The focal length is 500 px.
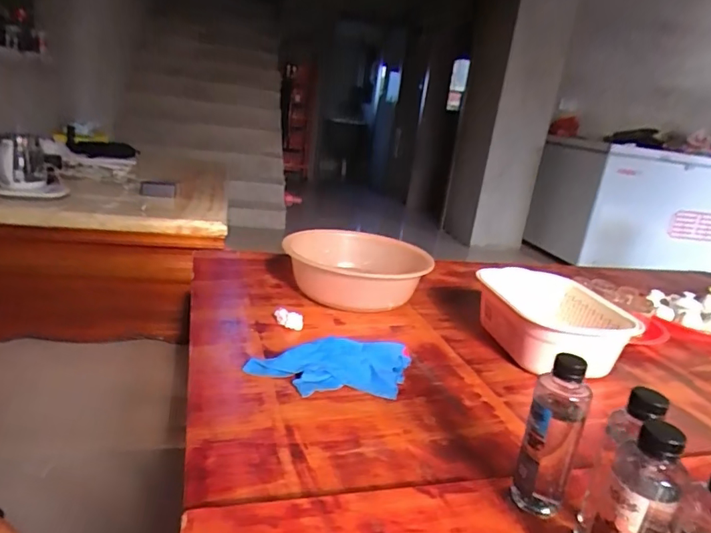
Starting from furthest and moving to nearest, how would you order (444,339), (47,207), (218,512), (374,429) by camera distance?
(47,207) > (444,339) > (374,429) > (218,512)

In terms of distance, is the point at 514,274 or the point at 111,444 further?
the point at 111,444

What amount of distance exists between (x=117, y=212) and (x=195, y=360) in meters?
1.127

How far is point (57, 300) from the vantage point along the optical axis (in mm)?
1753

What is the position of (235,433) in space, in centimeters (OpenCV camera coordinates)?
(-15.0, 20.8, 62.3)

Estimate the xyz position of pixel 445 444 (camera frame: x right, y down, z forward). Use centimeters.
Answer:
(11.9, 23.6, 66.1)

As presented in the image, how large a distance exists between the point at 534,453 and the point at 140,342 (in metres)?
1.646

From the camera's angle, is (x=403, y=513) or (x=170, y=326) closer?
(x=403, y=513)

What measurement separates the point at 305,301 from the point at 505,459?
1.805 feet

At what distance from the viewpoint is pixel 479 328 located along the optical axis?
1.034 m

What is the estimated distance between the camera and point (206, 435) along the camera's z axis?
0.611 metres

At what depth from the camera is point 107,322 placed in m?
1.809

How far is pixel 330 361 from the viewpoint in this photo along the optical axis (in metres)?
0.781

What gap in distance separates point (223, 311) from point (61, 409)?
119.3 cm

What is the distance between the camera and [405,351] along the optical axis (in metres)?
0.880

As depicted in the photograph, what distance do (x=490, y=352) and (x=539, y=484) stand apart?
1.313 ft

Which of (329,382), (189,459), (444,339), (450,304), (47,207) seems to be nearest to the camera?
(189,459)

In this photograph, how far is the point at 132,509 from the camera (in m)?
1.742

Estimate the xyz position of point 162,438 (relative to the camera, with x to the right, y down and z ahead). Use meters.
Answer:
(-0.711, 0.632, 1.832)

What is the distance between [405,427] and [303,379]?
0.168 meters

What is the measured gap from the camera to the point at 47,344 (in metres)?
1.772

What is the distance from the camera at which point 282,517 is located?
1.591 feet
